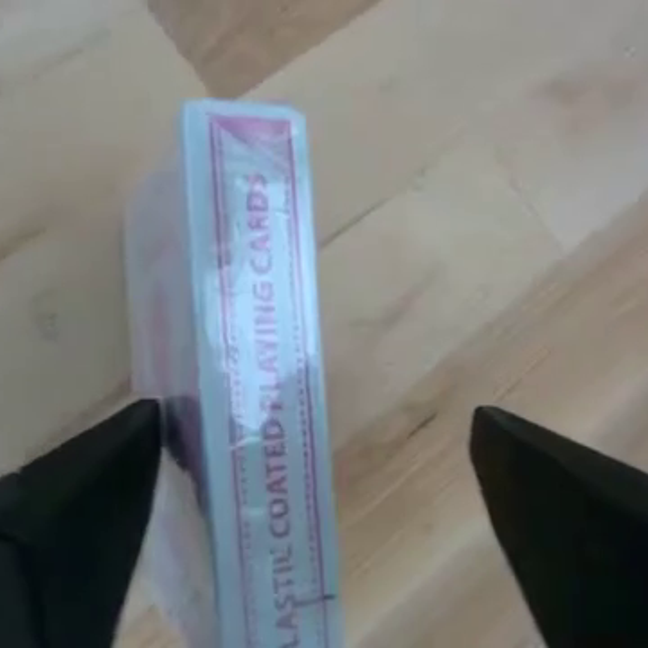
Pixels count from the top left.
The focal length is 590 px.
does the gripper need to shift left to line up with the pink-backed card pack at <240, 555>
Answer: yes
